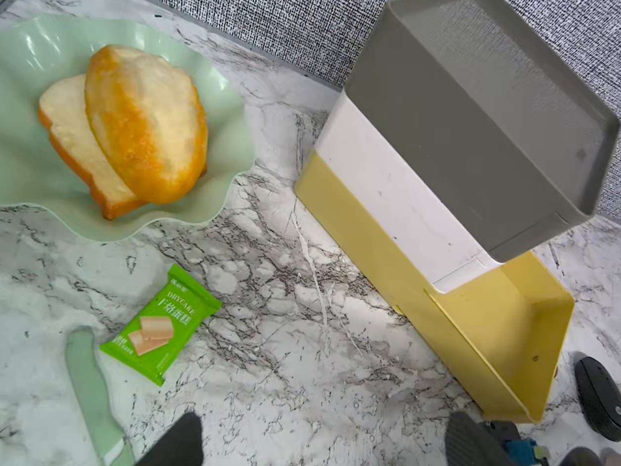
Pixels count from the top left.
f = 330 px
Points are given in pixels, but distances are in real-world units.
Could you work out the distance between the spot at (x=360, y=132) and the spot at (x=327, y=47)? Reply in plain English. approx 29.0 cm
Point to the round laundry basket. I can't spot any round laundry basket.
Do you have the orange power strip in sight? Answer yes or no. no
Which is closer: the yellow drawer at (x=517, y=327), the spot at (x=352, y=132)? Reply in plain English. The spot at (x=352, y=132), it seems.
